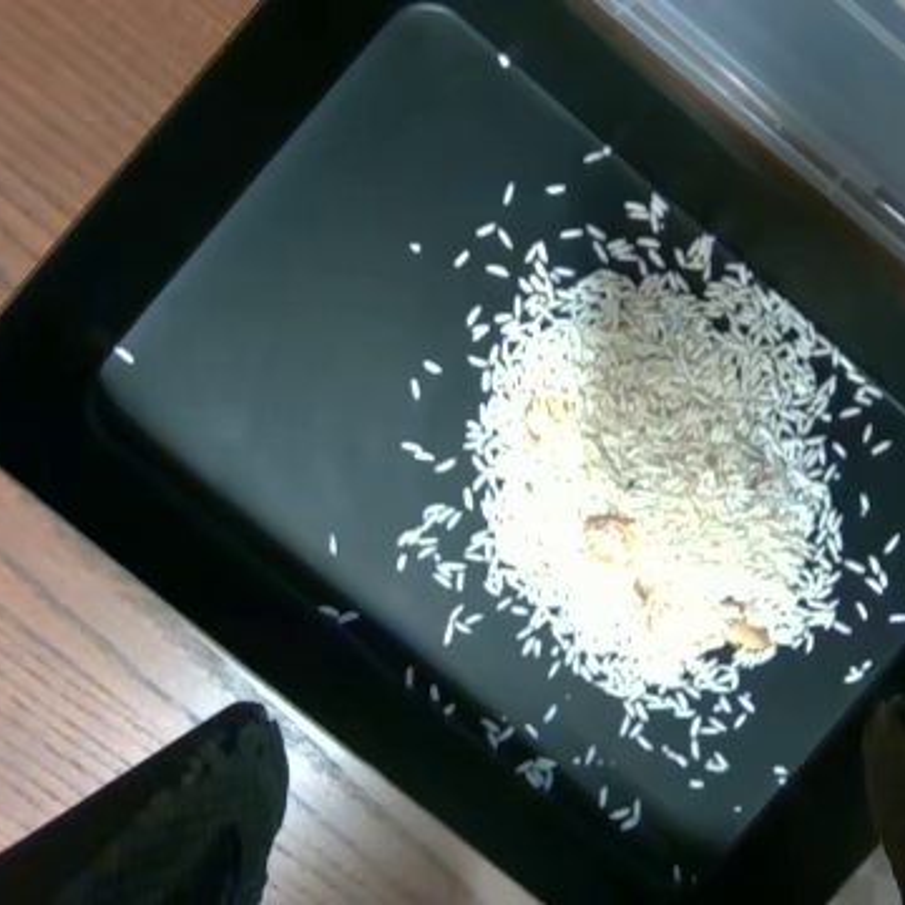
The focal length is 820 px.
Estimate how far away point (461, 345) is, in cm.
24.9
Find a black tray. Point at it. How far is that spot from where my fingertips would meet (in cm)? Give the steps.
Where the fingertips would meet: at (561, 743), depth ≈ 9.5 cm
Black tray: at (152, 438), depth ≈ 24.7 cm
Ahead = object depth - fingertip depth = 24.7 - 9.5 = 15.2 cm
Right of the fingertips ≈ -12.6 cm
Down from the fingertips ≈ -3.8 cm
Straight-line distance = √(ahead² + right² + down²) = √(15.2² + (-12.6)² + (-3.8)²) = 20.1 cm
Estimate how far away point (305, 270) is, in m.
0.25
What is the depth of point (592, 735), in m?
0.26
